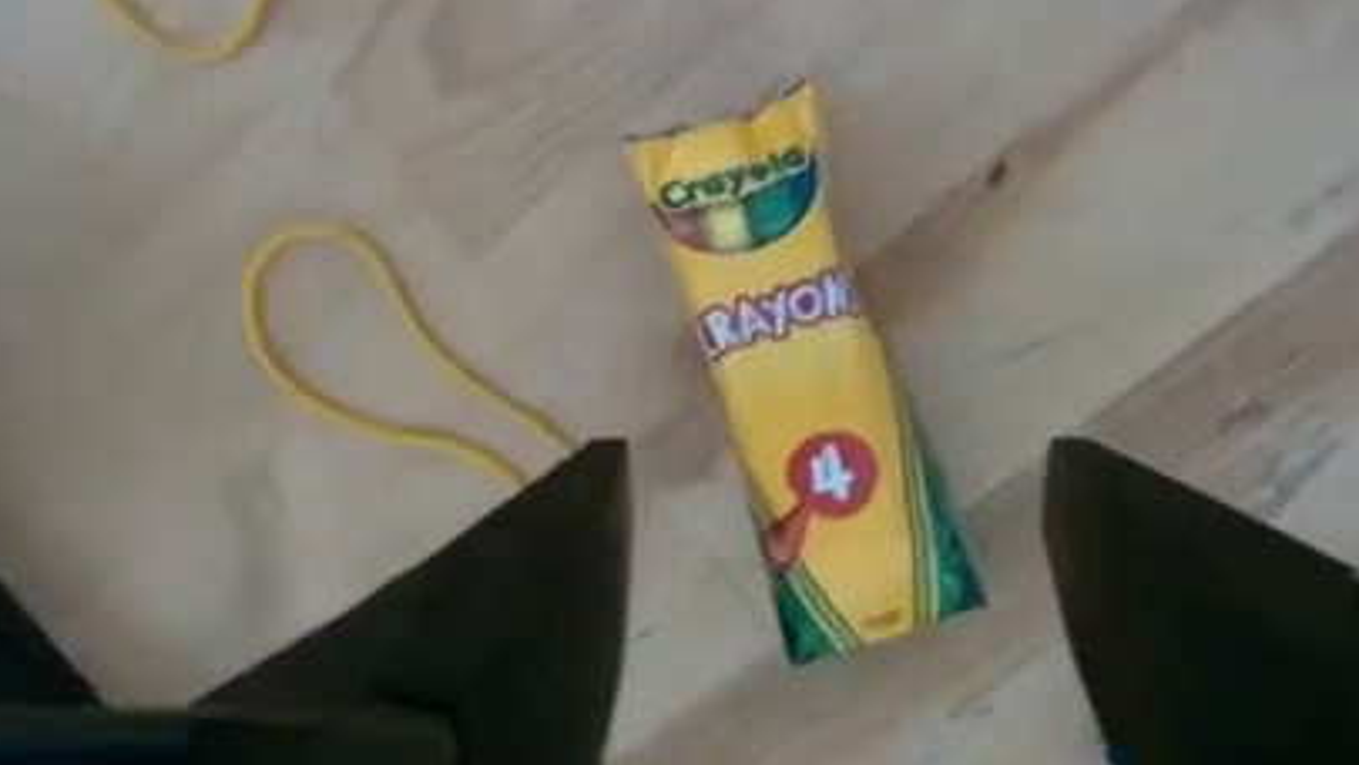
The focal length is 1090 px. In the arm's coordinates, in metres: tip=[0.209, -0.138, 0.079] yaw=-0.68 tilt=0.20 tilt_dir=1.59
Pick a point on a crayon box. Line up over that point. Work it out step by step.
Crayon box: pixel (796, 374)
Going straight down, the gripper lands at: (853, 322)
Offset right in the image ≈ -0.009 m
Offset up in the image ≈ -0.009 m
Image right, in the arm's axes = (cos(yaw), sin(yaw)) = (cos(-0.68), sin(-0.68)) = (0.778, -0.629)
Image up, in the arm's axes = (-sin(yaw), cos(yaw)) = (0.629, 0.778)
Move = offset right × image right + offset up × image up = -0.009 × (0.778, -0.629) + (-0.009) × (0.629, 0.778) = (-0.013, -0.001) m
New position = tip + move = (0.209, -0.138) + (-0.013, -0.001) = (0.196, -0.139) m
Distance to move = √((-0.013)² + (-0.001)²) = 0.013 m
Lined up before the move (within 0.02 m)? 0.013 < 0.02, so yes
